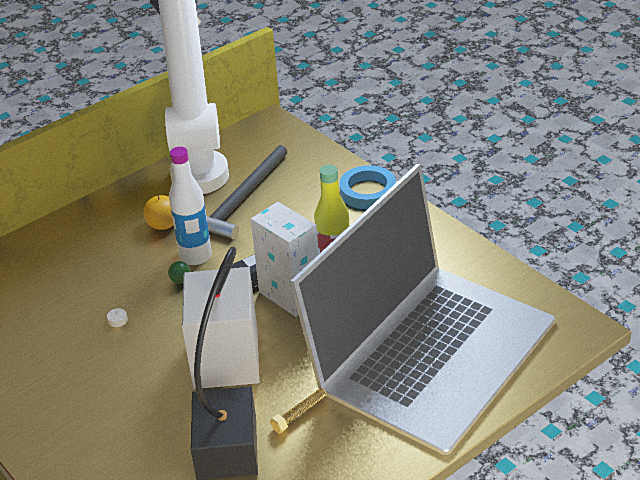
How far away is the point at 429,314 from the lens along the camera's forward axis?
6.378ft

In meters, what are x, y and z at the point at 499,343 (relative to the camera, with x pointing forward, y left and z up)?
(1.883, -0.293, -0.169)

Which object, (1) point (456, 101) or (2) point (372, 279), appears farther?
(1) point (456, 101)

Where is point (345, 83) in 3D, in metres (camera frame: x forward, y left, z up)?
(3.960, -0.087, 0.537)

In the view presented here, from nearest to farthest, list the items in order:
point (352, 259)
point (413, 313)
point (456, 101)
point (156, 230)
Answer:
point (352, 259) < point (413, 313) < point (156, 230) < point (456, 101)

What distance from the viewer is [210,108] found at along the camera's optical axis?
7.208ft

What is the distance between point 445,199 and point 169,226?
4.684 ft

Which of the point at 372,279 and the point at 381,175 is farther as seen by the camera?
the point at 381,175

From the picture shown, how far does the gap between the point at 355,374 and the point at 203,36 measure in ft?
8.70

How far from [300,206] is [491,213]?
1.27m

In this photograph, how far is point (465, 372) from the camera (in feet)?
6.03

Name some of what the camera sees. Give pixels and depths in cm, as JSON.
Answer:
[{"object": "laptop", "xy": [409, 325], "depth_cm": 192.6}, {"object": "hammer", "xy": [240, 195], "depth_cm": 221.7}]

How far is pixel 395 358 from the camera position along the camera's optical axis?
73.64 inches

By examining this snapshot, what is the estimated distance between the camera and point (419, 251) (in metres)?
1.97

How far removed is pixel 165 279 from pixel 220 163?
0.31m

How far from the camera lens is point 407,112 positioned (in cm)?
380.0

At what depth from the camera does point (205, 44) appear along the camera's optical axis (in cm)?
422.0

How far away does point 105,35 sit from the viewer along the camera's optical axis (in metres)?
4.31
